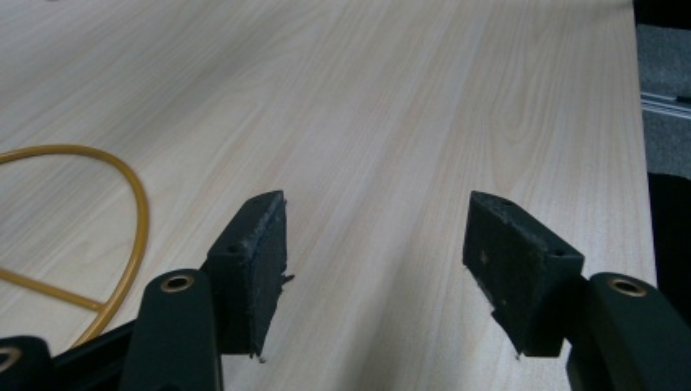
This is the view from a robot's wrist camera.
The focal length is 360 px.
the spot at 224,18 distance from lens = 30.4 centimetres
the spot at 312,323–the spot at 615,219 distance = 15.6 centimetres
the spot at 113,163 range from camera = 20.9 centimetres
